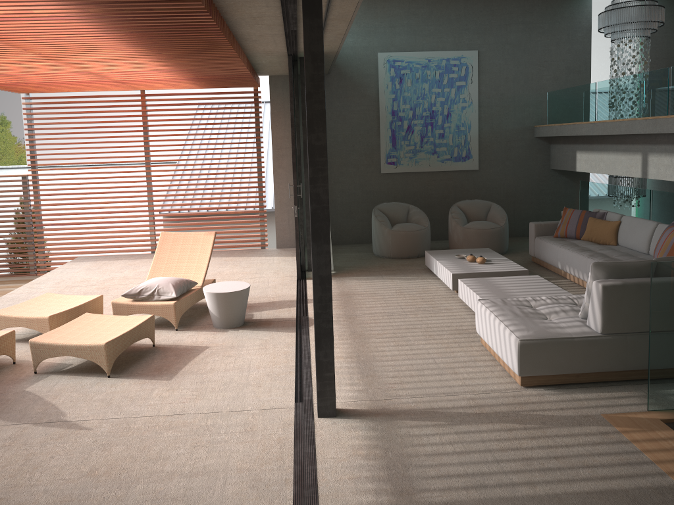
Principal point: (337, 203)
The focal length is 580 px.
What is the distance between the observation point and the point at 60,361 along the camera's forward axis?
5.04 m

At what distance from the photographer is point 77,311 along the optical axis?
18.9 ft

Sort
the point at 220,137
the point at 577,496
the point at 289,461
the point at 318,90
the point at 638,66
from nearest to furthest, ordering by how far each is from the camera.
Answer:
1. the point at 577,496
2. the point at 289,461
3. the point at 318,90
4. the point at 638,66
5. the point at 220,137

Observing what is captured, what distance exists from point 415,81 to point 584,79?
118 inches

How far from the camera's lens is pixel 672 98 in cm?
675

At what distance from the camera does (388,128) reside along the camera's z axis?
1002 cm

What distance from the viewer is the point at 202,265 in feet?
21.4

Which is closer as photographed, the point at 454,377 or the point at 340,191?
the point at 454,377

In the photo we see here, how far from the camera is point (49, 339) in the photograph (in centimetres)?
475

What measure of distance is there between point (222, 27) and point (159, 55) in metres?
1.39

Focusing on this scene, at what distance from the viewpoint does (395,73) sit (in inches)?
391

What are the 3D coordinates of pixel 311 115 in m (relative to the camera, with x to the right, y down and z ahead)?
(-0.16, -0.55, 3.60)

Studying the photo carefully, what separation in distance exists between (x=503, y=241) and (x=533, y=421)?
17.7 ft

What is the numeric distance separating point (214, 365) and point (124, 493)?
5.77ft

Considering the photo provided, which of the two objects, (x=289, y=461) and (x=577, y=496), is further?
(x=289, y=461)

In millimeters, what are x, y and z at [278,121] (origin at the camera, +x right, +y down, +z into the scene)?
(-993, -1406, 9914)

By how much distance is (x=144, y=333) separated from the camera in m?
5.16

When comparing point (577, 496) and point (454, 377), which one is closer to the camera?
point (577, 496)

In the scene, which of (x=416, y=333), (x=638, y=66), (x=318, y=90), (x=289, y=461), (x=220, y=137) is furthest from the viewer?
(x=220, y=137)

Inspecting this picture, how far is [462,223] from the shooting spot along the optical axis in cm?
898

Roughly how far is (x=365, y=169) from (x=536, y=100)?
10.6ft

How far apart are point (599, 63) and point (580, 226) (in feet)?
13.4

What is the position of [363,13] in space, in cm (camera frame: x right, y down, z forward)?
(45, -322, 982)
